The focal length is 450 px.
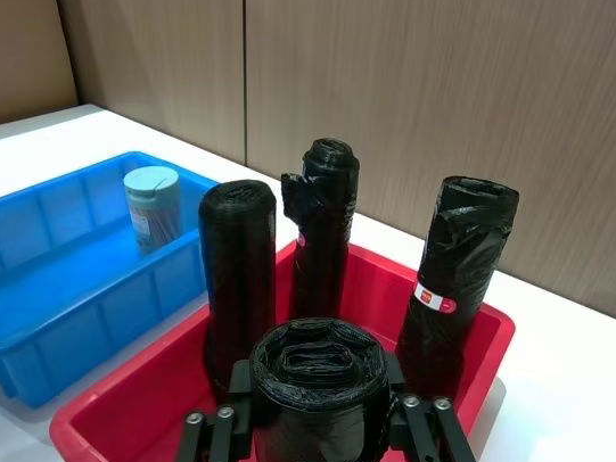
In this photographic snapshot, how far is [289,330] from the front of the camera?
0.503 ft

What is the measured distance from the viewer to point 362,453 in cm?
14.3

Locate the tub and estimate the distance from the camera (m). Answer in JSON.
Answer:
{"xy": [152, 204], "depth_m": 0.412}

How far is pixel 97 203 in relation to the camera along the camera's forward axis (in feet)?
1.539

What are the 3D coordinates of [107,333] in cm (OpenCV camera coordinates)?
(-14.9, 7.7, 33.0)

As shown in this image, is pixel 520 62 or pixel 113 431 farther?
pixel 520 62

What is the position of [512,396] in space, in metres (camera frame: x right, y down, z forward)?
(0.158, 0.128, 0.344)

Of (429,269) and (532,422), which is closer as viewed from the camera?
(429,269)

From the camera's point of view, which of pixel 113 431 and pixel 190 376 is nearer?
pixel 113 431

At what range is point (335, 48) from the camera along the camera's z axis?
18.91 inches

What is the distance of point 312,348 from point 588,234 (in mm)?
368

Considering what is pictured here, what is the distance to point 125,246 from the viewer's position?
18.42 inches

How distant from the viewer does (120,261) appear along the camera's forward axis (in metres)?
0.449

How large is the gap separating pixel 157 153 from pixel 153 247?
27.2cm

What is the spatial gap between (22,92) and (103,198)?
1.300 feet

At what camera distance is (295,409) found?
0.427ft

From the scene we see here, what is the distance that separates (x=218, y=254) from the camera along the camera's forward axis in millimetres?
240

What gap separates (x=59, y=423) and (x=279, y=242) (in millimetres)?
302
